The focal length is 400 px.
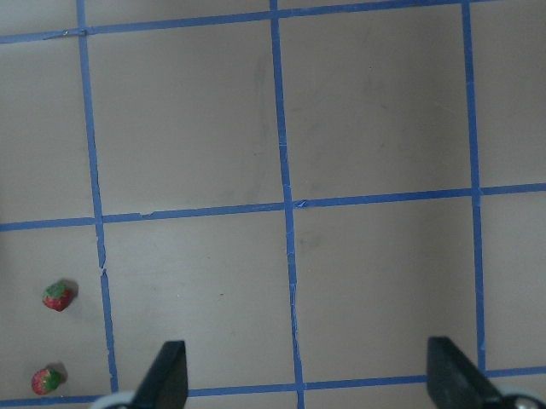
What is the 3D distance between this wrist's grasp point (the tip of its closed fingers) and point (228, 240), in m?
0.354

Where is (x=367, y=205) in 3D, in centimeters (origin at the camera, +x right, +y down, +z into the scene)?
(11.8, 0.0, 50.2)

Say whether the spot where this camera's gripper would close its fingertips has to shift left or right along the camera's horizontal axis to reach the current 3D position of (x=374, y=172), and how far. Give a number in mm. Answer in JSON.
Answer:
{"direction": "right", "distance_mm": 114}

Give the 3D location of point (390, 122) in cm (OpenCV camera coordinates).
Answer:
(14.5, -10.5, 49.6)

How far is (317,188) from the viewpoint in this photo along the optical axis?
1.647ft

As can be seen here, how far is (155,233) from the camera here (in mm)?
508

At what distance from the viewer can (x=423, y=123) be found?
1.626 ft

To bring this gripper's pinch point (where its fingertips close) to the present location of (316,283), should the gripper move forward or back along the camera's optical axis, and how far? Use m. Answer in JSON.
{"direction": "forward", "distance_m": 0.346}

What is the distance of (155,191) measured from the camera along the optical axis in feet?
1.659

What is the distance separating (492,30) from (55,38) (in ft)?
1.799

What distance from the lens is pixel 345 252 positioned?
505 mm

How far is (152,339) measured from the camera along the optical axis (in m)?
0.513

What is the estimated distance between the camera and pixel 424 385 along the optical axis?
0.510 m

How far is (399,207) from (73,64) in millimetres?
451

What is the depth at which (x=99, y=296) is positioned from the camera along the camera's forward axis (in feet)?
1.679

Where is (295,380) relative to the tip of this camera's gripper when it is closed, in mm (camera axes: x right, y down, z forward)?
(15, 168, 352)

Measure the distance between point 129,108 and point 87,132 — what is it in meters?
0.062

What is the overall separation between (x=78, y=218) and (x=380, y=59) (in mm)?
433

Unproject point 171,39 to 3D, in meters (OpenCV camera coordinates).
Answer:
(-0.129, -0.209, 0.496)

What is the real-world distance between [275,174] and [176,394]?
15.25 inches

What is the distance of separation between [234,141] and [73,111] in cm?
20.8

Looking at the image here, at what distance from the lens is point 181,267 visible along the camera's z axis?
509 mm
